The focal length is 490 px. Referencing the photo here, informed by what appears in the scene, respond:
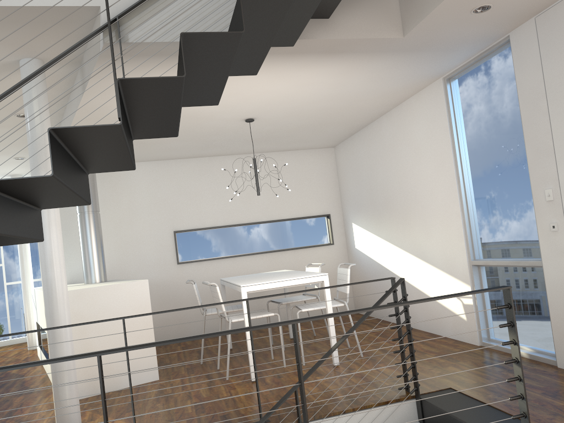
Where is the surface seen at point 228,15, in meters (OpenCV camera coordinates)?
(-0.31, -1.21, 2.82)

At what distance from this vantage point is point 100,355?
64.0 inches

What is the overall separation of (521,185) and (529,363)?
1203 mm

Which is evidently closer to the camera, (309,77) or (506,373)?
(506,373)

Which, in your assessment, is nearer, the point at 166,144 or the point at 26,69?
the point at 26,69

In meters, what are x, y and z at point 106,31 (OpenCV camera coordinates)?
(-0.95, -1.05, 2.66)

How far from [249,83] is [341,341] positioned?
1962mm

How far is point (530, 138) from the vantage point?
314 centimetres

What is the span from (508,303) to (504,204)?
67.7 inches

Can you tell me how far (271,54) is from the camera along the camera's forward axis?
3099 mm

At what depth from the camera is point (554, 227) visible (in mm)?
3021

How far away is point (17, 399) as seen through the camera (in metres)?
4.01

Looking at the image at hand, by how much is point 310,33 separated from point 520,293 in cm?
234

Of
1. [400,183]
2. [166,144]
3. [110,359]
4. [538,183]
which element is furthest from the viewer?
[166,144]

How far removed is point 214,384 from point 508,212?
8.26 ft

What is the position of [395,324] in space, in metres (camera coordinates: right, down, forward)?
(1.22, 1.08, 5.26)

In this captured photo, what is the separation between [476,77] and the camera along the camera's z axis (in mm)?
3687

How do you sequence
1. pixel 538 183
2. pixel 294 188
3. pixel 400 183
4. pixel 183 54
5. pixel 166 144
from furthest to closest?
pixel 294 188 → pixel 166 144 → pixel 400 183 → pixel 538 183 → pixel 183 54

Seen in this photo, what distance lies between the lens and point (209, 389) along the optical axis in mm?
3620

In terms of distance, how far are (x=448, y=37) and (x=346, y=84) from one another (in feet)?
3.02

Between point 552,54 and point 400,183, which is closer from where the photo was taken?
point 552,54

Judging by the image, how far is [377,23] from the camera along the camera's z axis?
305 cm

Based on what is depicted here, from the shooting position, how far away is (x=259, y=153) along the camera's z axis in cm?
626
